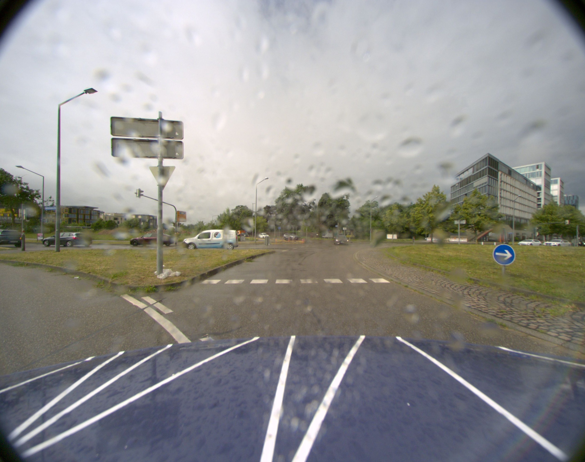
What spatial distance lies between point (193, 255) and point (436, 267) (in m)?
13.0

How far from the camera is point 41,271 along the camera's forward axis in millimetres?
8482

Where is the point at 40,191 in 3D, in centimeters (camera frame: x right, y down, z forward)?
(-3905, -645, 3168)

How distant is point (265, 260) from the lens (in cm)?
1202

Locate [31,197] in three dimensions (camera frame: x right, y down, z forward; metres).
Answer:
(-39.96, -5.40, 31.34)

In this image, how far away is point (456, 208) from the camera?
156 feet

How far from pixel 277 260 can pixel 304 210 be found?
67840mm

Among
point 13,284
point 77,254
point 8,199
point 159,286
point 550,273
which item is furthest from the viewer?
point 8,199

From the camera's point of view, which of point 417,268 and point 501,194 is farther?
point 501,194

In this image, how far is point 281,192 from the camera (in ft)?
258

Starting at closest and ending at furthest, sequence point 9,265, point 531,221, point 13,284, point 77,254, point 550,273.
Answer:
point 13,284 → point 550,273 → point 9,265 → point 77,254 → point 531,221

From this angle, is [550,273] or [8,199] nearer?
[550,273]

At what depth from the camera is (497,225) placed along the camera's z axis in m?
44.4

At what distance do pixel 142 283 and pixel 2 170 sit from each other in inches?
1763

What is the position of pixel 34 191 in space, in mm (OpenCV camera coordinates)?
(-39354, -6275, 31169)

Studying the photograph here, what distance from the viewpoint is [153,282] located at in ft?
19.9

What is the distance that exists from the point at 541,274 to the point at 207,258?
14038mm

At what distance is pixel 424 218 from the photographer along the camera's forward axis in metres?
46.5

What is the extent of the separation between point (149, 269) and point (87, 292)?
224cm

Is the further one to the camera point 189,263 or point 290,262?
point 290,262

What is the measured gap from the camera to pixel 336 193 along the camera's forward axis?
59.0 m

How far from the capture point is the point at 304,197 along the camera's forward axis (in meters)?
75.5

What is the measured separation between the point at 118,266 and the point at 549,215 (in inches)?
3314
